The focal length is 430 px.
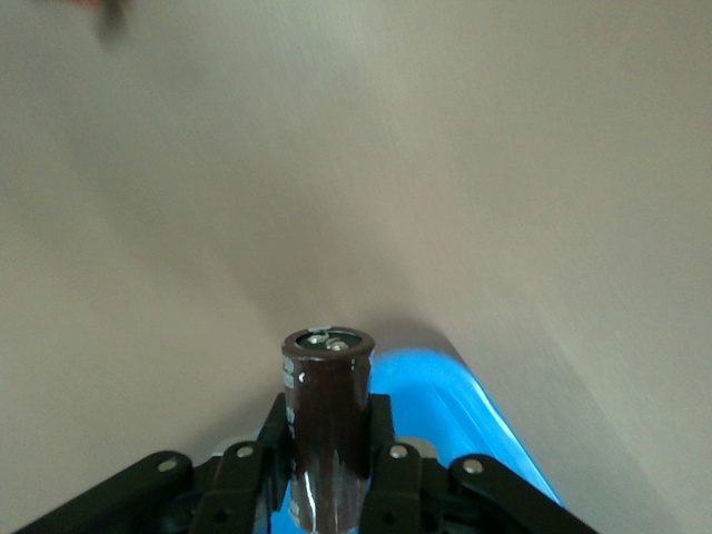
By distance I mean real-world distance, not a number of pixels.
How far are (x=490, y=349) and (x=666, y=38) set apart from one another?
17.2 cm

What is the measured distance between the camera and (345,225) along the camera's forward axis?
232mm

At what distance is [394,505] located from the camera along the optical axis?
0.09 metres

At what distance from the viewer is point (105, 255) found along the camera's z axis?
25.2 centimetres

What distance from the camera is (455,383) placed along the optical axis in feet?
0.66

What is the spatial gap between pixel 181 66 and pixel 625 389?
29.3 centimetres

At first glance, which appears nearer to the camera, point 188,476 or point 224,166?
point 188,476

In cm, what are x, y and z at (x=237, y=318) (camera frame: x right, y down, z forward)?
(-7.0, 2.7, 24.6)

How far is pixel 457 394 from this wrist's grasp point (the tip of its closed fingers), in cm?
6.8

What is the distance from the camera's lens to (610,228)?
0.706 ft

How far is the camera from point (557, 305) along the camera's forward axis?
0.731ft

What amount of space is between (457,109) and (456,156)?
2.3 centimetres

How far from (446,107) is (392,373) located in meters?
0.14

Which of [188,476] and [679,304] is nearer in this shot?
[188,476]

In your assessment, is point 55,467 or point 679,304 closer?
point 679,304

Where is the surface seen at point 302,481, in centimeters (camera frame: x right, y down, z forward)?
(-1.8, 6.5, 13.4)

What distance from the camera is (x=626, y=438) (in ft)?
0.74

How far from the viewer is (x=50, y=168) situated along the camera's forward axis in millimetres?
250

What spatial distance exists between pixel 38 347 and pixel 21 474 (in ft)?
0.28

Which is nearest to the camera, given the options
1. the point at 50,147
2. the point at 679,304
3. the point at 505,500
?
the point at 505,500

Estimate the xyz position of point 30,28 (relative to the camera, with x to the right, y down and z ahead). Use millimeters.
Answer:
(-185, -137, 242)

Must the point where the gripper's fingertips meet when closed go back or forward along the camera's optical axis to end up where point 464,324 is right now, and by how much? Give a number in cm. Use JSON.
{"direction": "forward", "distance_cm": 6.6}

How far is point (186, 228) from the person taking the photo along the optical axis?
0.24 m

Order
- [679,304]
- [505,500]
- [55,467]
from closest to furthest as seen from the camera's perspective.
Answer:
1. [505,500]
2. [679,304]
3. [55,467]

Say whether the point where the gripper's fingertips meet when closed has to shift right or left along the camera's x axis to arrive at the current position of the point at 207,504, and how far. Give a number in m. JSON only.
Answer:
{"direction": "left", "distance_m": 0.022}

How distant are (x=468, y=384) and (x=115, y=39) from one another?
0.26 meters

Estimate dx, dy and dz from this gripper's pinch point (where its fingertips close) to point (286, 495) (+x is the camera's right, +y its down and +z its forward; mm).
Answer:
(-30, 60, 70)
